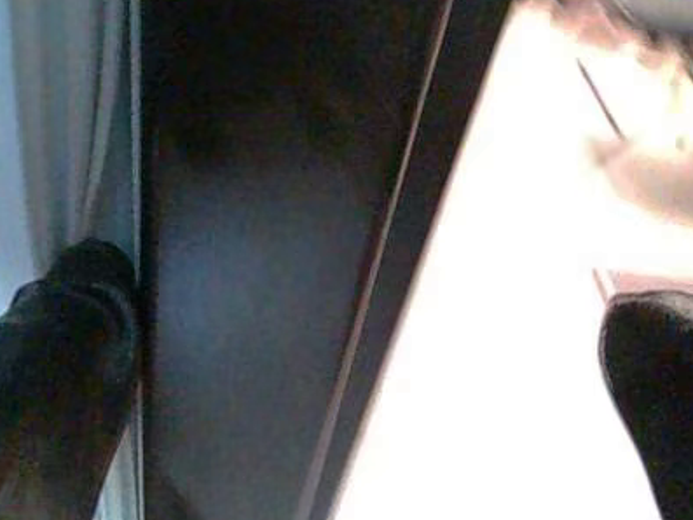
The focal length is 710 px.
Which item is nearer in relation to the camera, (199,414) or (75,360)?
(75,360)

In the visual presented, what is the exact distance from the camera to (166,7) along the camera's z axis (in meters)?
0.073

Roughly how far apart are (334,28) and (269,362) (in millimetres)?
47

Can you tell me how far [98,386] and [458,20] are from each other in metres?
0.055

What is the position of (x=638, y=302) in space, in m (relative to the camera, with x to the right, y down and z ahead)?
(0.039, 0.006, 0.097)

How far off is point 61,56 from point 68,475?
0.147 ft

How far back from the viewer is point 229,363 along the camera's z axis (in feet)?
0.326

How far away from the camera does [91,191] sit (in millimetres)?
88

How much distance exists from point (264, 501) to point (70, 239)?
0.181ft

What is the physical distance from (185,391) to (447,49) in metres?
0.060

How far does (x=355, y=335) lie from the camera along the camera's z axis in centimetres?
9.8

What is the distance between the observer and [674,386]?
0.087m

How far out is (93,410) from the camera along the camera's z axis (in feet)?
0.250

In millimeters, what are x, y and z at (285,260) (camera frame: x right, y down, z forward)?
(-8, 0, 90)

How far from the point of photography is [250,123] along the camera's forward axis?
0.079m

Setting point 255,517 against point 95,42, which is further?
point 255,517

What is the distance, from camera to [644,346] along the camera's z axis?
0.307 ft

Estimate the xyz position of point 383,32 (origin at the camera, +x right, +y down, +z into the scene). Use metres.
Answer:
(0.004, -0.024, 0.074)

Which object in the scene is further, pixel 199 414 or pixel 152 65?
pixel 199 414

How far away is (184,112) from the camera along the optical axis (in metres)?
0.079

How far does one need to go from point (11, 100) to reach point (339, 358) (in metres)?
0.053
